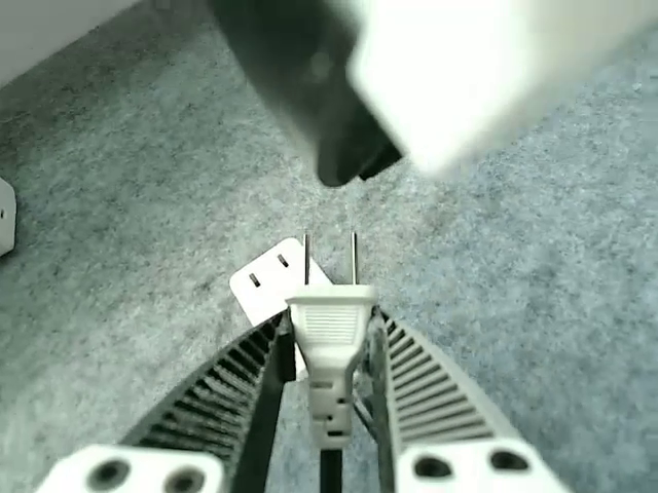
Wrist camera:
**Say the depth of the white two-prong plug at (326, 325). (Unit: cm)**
around 11.8 centimeters

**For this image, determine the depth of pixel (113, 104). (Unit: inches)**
around 11.4 inches

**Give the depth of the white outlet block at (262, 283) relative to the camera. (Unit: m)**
around 0.162 meters

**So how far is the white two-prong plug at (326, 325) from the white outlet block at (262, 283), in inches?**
around 2.0 inches

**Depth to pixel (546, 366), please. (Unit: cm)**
around 14.8 centimeters

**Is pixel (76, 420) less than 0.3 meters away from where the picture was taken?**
yes

